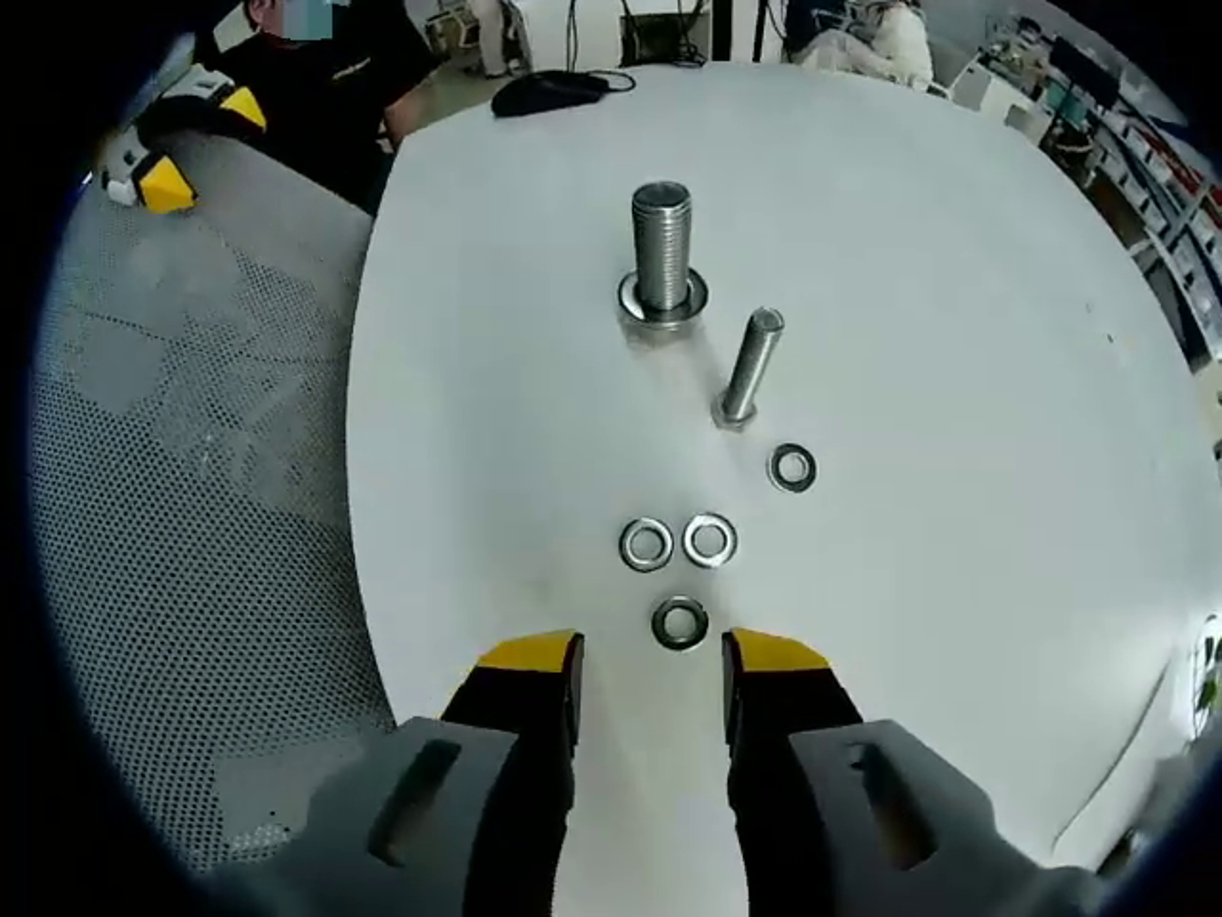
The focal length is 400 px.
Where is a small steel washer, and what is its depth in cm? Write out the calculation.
Location: (642, 564)
Edge pixels: (619, 545), (673, 545)
Size in the image = 673 - 619 = 54 px
True size ≈ 1.9 cm
Distance from the camera = focal length × true size / size in the image = 400 × 1.9 / 54 = 14.1 cm
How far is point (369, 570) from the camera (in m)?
0.146
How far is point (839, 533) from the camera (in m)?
0.139
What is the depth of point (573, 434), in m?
0.159
